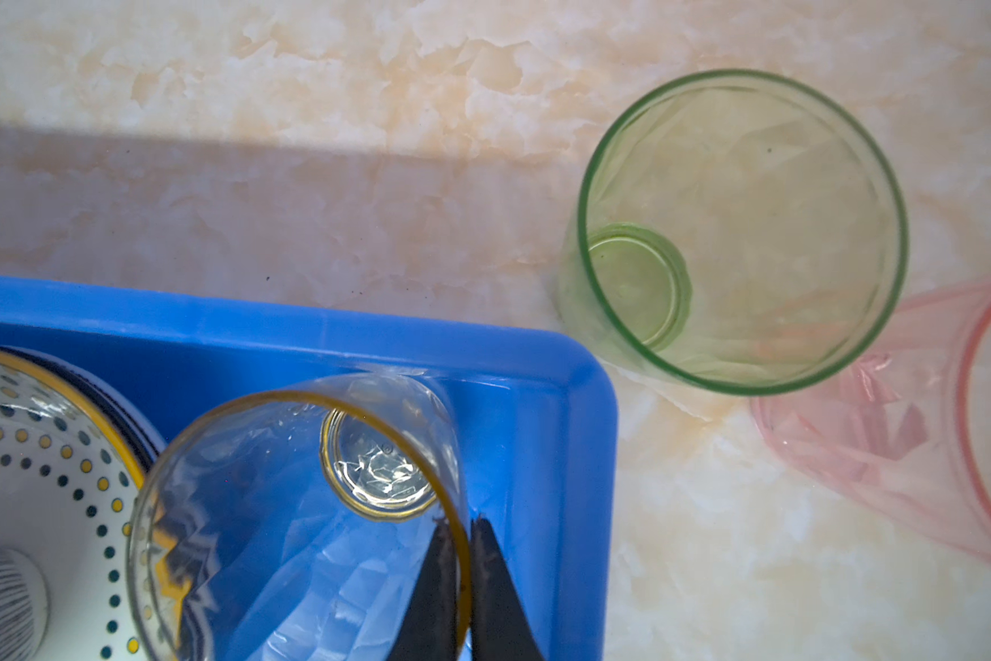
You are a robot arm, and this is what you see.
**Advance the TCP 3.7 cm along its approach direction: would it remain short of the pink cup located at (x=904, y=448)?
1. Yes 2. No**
1

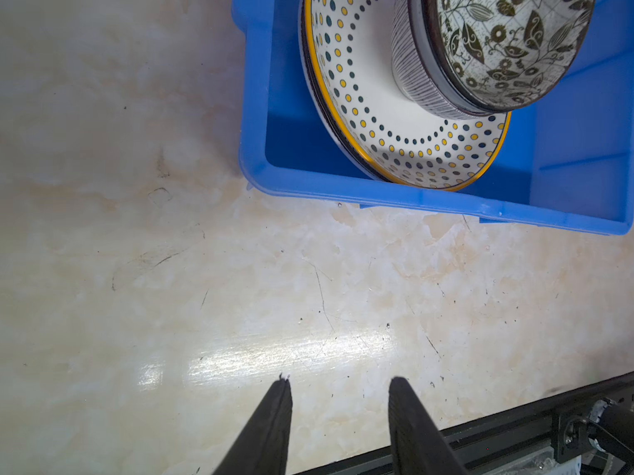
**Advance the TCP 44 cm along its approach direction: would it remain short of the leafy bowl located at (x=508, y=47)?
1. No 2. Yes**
1

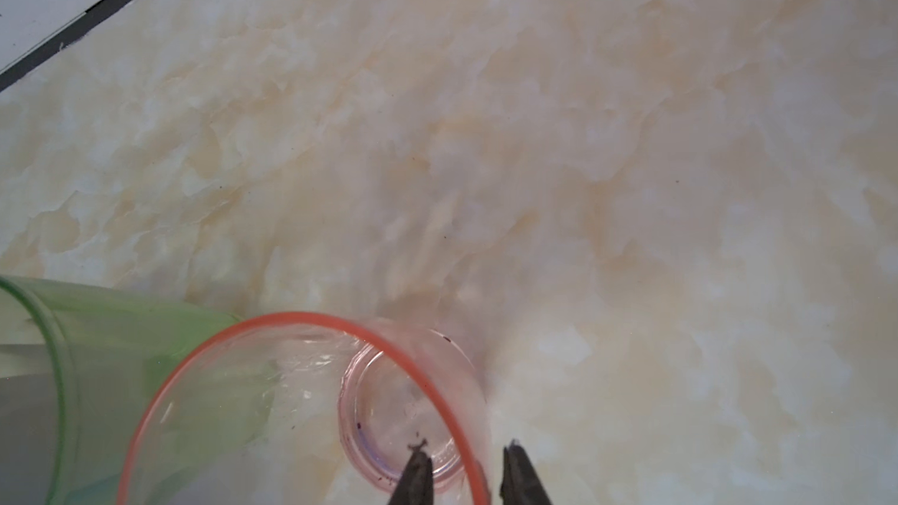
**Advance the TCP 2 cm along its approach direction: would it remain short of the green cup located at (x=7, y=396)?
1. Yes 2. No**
1

